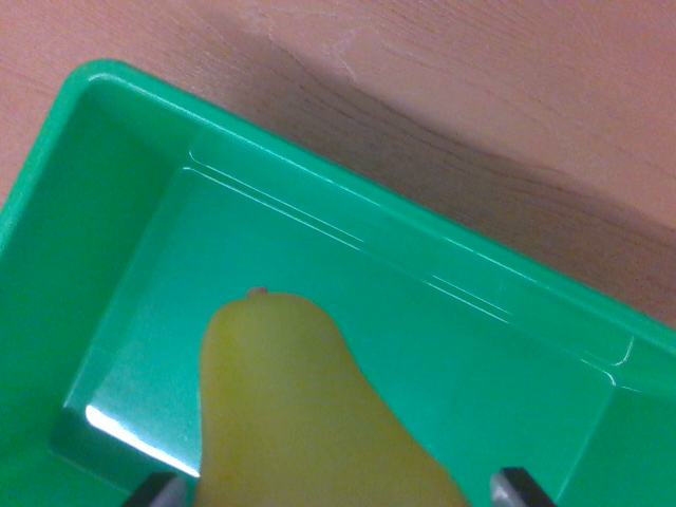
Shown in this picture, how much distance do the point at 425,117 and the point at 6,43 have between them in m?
0.307

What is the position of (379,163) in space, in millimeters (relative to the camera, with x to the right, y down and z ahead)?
(27, -70, 462)

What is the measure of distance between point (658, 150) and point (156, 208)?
0.355 m

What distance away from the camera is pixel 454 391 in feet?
1.508

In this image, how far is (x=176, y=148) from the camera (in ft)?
1.445

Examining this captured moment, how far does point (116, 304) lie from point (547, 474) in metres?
0.329

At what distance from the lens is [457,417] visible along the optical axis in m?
0.460

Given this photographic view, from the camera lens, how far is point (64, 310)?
418 millimetres

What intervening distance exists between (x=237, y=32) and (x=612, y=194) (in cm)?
28.9

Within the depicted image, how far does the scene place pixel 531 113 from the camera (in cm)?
45.6

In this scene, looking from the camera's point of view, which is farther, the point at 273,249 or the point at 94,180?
the point at 273,249

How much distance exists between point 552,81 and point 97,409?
0.398 m

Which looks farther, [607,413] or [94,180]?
[607,413]

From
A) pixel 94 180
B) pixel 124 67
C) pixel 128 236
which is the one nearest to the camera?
pixel 124 67

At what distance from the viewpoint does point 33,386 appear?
0.423 meters

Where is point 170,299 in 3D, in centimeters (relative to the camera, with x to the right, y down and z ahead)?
(-12.4, 2.8, 46.6)

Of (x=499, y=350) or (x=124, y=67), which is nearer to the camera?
(x=124, y=67)

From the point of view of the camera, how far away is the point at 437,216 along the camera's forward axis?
1.102 ft

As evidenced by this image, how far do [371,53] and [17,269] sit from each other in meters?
0.271

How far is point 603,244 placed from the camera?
0.456 metres

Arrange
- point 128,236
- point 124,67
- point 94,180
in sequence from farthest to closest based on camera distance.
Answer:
point 128,236 > point 94,180 > point 124,67

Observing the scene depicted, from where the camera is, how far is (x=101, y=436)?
0.468 m

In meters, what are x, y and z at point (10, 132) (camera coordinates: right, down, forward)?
(-0.241, -0.093, 0.471)
